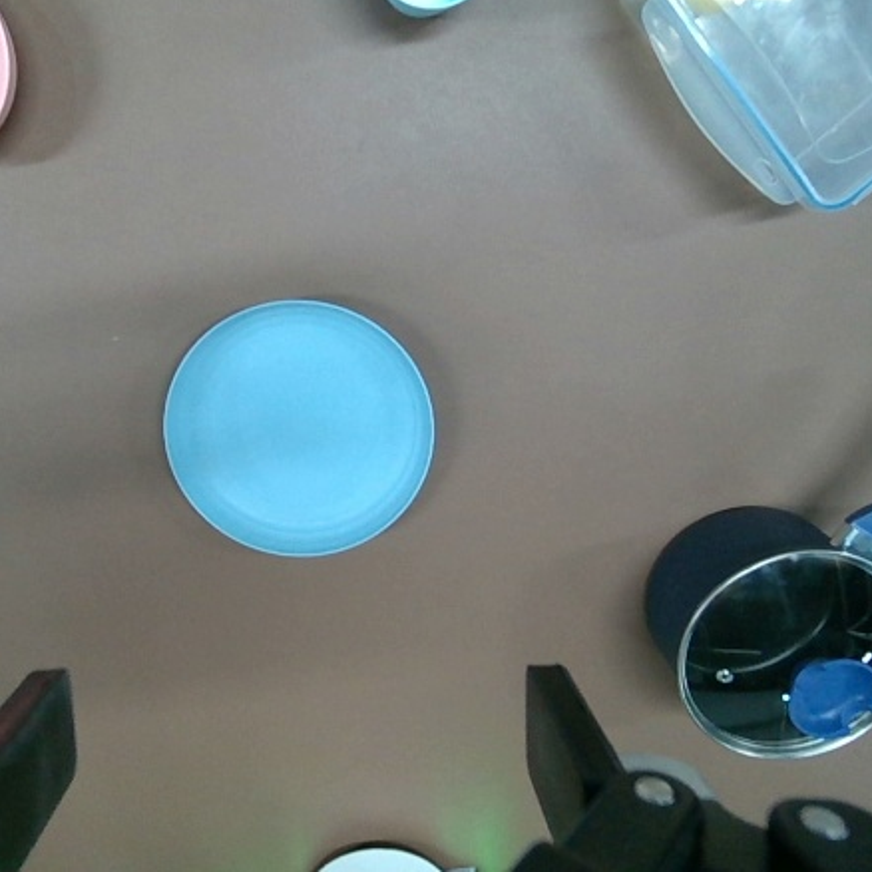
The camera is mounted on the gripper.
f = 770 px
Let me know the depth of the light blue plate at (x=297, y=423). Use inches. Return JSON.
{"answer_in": 23.2}
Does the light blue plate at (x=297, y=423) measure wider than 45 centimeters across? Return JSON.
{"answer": false}
